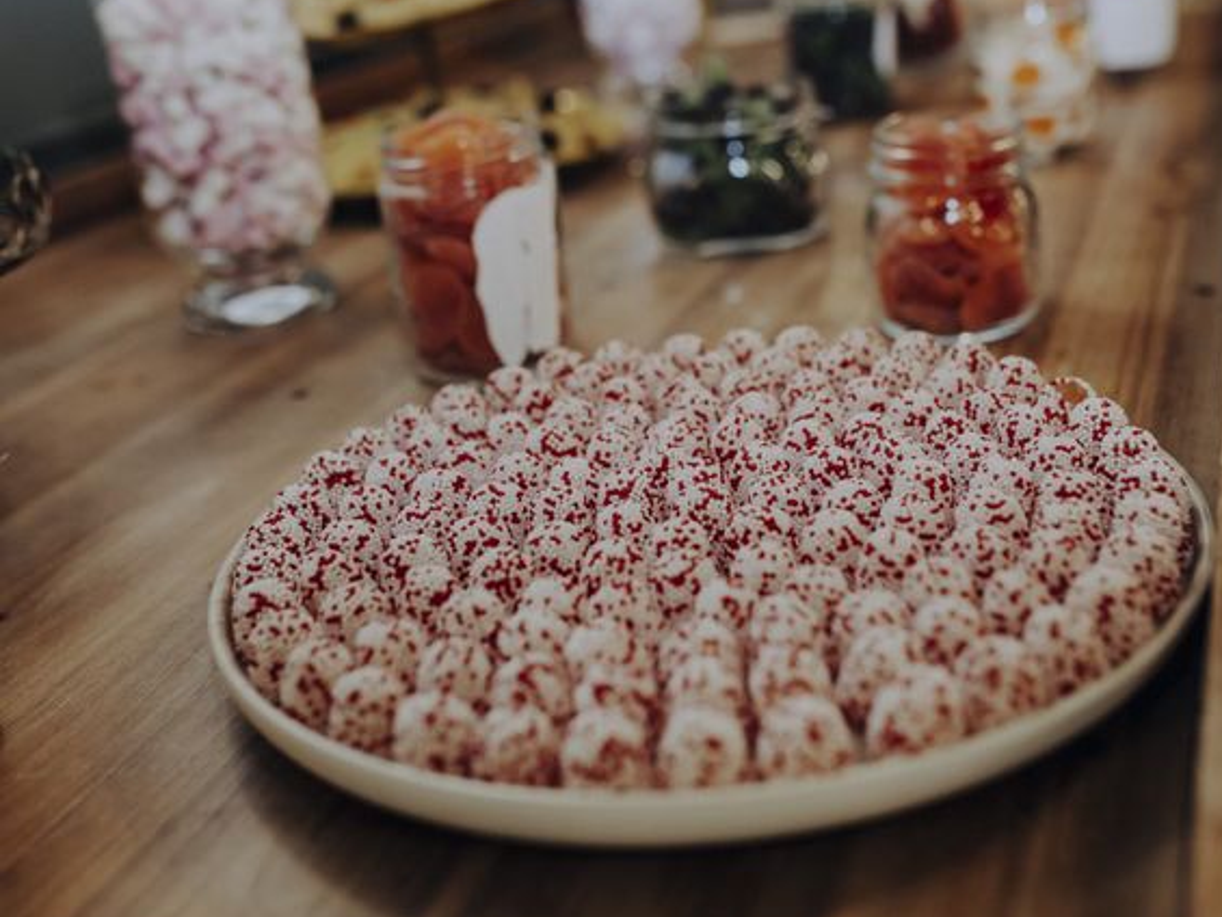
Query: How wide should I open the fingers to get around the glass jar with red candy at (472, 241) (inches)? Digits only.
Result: 3.1
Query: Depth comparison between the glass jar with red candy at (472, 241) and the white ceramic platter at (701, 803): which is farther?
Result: glass jar with red candy
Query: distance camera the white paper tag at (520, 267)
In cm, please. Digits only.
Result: 112.1
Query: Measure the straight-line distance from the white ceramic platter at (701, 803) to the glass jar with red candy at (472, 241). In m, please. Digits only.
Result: 0.416
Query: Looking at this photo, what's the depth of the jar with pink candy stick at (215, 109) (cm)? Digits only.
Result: 120.0
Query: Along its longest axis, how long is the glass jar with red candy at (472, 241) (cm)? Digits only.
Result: 12.8
